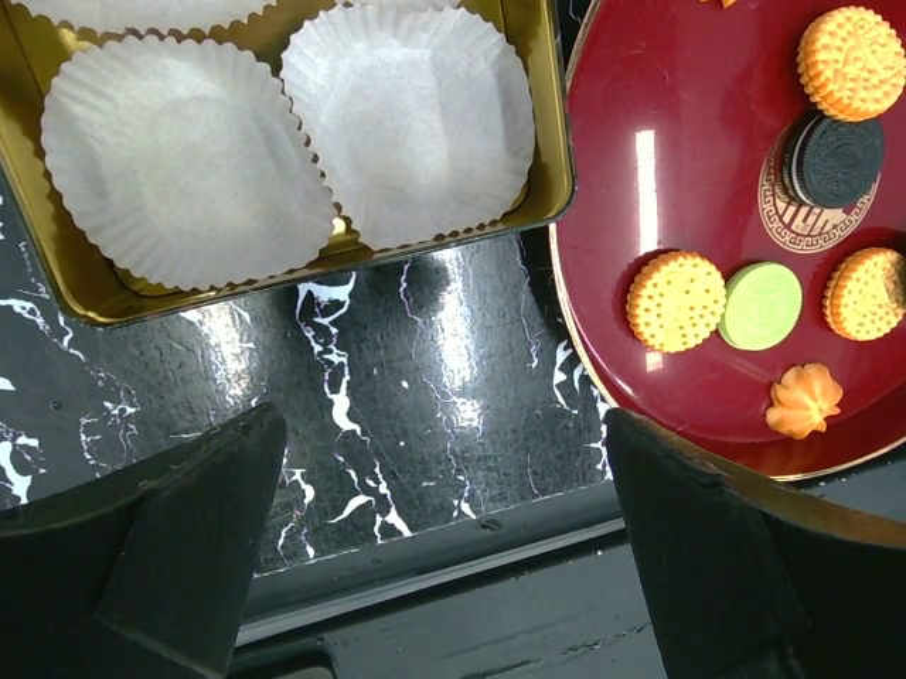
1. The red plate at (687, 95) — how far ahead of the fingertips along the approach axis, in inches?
6.2in along the approach axis.
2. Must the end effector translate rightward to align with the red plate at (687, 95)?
Yep
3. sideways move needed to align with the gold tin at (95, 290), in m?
0.117m left or so.
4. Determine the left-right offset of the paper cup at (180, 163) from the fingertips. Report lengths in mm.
99mm left, more or less.
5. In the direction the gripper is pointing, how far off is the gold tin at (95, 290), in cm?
Around 4.7cm forward.
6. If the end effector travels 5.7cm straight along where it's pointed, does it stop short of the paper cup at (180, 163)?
Yep
